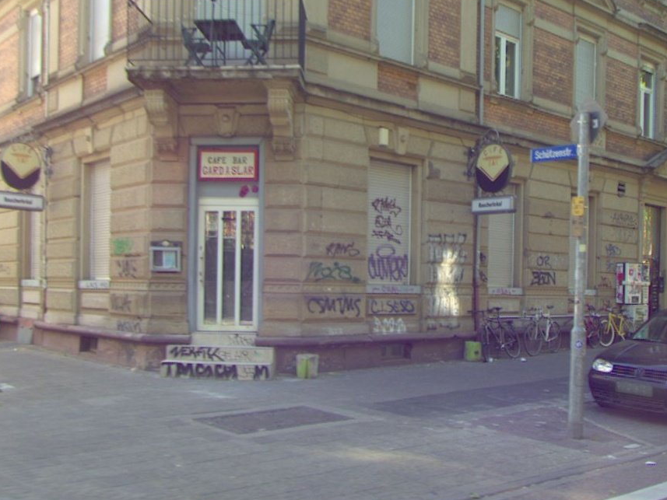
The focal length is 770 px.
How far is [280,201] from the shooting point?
12.9 metres

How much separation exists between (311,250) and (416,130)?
342 cm

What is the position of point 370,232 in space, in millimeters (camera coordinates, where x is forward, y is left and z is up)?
(14301, -686, 294)

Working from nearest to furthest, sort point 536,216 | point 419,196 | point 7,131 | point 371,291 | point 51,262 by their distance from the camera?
point 371,291 < point 419,196 < point 51,262 < point 536,216 < point 7,131

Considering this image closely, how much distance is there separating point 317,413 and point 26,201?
9512 mm

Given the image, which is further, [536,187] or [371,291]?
[536,187]

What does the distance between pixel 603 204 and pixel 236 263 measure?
10.6m

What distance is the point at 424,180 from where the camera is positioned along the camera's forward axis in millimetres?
14933

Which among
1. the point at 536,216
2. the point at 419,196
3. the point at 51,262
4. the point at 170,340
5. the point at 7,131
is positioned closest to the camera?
the point at 170,340

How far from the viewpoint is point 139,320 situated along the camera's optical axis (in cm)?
1311

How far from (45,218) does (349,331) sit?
24.3 feet

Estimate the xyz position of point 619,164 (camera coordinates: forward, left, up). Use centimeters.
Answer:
(1977, -722, 207)

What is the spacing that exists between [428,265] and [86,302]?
6.69 m

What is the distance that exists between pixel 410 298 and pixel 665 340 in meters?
5.36

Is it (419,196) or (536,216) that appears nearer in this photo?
(419,196)

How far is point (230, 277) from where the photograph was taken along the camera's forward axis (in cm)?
1334

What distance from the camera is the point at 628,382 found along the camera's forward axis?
9.57 metres

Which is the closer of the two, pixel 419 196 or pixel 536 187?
pixel 419 196

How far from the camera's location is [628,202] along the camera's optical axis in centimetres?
2027

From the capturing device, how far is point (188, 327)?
1296 centimetres

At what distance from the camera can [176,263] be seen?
1289cm

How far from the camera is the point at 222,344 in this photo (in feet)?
41.7

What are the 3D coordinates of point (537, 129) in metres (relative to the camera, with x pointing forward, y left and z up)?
(17.57, -4.57, 2.60)
